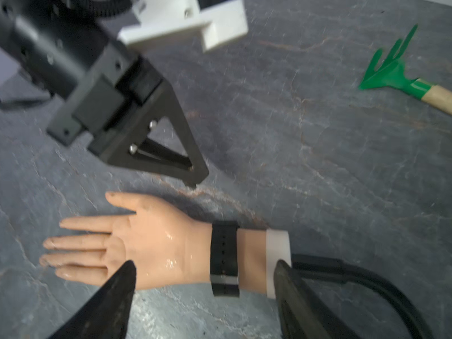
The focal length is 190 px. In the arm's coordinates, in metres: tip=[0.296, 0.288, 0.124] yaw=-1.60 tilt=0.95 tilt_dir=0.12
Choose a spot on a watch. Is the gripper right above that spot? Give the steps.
Watch: pixel (225, 277)
Spot straight below the gripper: (217, 272)
Error right in the picture ~ 0.006 m
Error up in the picture ~ -0.003 m
Picture right, in the arm's axes = (cos(yaw), sin(yaw)) = (cos(-1.60), sin(-1.60)) = (-0.029, -1.000)
Picture up, in the arm's axes = (-sin(yaw), cos(yaw)) = (1.000, -0.029)
Move = error right * picture right + error up * picture up = 0.006 * (-0.029, -1.000) + (-0.003) * (1.000, -0.029) = (-0.003, -0.006) m
Goal = tip + move = (0.296, 0.288) + (-0.003, -0.006) = (0.293, 0.282) m
Length of the move = sqrt((-0.003)**2 + (-0.006)**2) = 0.007 m
Lined up (within 0.02 m)? 0.007 < 0.02, so yes
